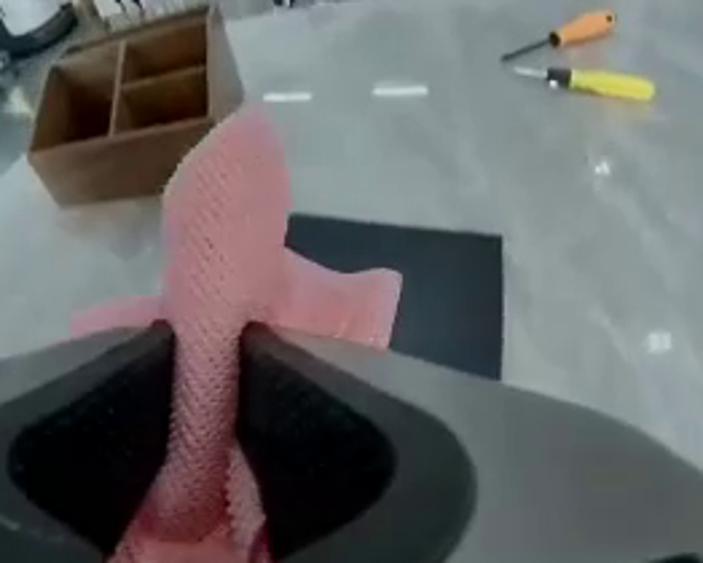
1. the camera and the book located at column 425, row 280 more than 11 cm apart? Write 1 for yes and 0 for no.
1
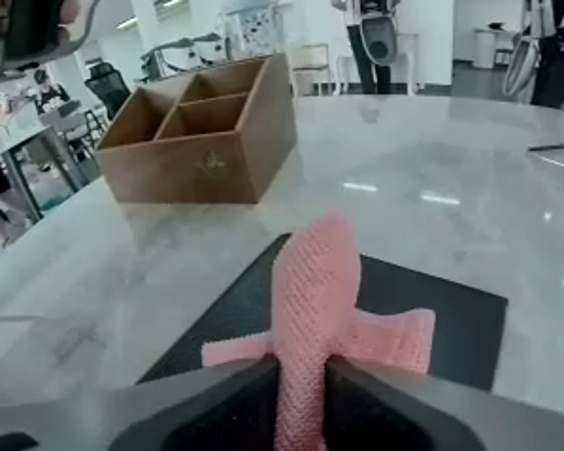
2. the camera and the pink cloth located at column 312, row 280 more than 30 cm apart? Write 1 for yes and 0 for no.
0
